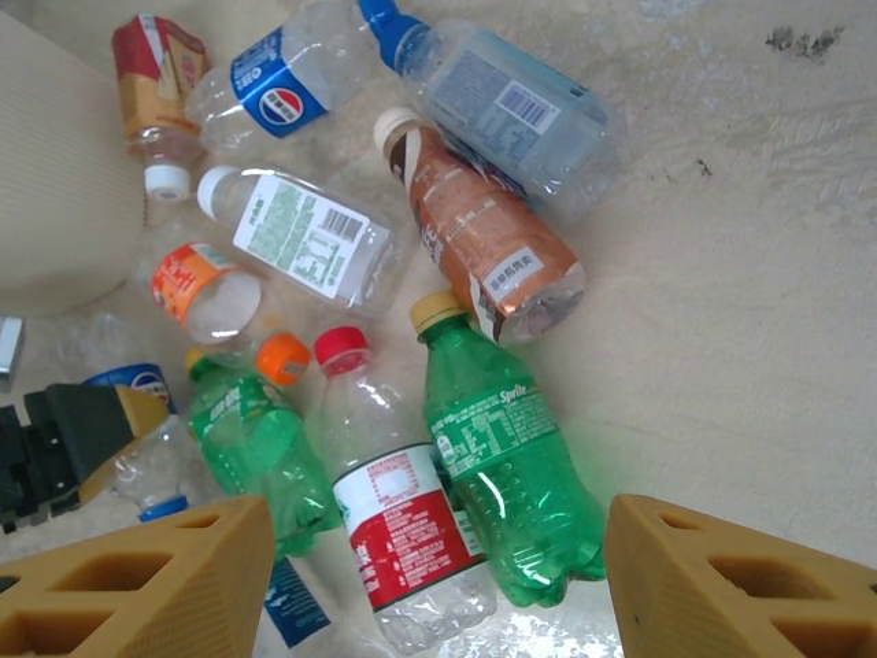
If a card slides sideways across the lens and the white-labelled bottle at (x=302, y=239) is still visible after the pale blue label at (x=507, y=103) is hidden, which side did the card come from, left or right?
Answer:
right
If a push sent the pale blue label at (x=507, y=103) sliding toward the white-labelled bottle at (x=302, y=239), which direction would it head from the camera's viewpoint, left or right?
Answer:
left
